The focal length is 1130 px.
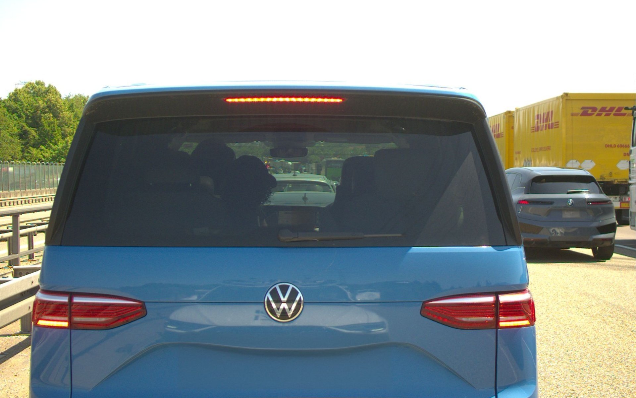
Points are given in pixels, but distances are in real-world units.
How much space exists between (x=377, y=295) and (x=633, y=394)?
189 inches

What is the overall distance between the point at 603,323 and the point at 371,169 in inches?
338

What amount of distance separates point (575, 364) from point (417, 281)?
583 cm

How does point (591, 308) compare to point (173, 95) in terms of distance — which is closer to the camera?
point (173, 95)

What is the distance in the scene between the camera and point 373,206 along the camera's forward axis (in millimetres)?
3905

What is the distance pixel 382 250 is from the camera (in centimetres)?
382

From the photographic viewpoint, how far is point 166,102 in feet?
12.3

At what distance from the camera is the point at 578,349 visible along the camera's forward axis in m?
10.1

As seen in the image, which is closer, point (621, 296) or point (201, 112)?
point (201, 112)

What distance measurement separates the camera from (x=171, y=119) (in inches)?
149

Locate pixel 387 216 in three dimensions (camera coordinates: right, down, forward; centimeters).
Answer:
(25, 8, 402)

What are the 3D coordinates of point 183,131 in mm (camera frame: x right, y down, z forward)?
(-452, -214, 3861)

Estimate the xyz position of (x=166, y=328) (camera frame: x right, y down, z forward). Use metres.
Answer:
(-0.49, 0.44, 3.76)

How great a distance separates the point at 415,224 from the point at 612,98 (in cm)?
3187

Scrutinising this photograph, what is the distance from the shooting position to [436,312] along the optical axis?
376cm

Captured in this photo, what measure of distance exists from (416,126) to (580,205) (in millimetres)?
16463

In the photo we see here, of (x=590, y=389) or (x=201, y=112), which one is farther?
(x=590, y=389)

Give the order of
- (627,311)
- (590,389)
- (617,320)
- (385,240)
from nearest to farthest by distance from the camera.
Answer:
(385,240), (590,389), (617,320), (627,311)

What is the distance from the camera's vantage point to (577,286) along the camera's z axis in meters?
15.7

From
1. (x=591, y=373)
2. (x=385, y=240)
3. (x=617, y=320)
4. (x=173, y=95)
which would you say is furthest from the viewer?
(x=617, y=320)

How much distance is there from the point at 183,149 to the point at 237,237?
0.36 meters

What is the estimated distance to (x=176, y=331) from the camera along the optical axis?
375 cm

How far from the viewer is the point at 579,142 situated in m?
34.4
